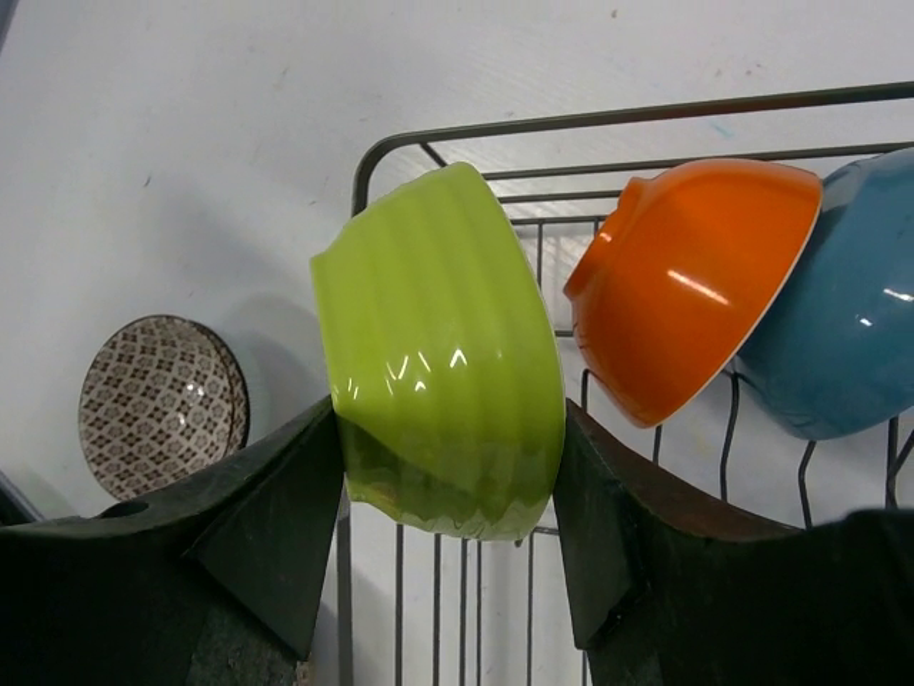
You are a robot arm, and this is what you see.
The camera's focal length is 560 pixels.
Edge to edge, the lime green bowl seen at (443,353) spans 5.1cm.
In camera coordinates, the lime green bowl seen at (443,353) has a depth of 11.9cm.
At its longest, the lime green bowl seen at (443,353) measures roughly 9.3cm.
